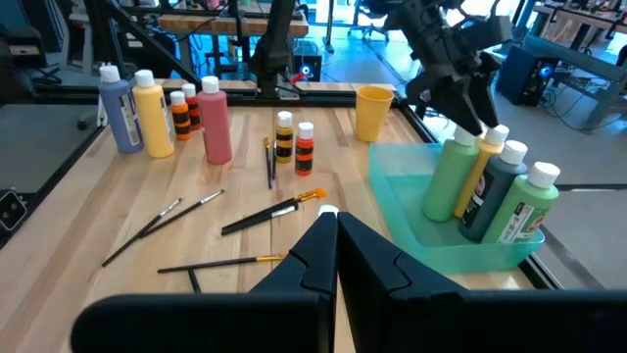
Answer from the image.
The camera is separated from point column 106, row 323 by 0.03 meters.
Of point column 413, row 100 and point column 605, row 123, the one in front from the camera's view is point column 413, row 100.
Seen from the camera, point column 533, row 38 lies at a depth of 3.21 meters.
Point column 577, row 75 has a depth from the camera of 3.09 meters.
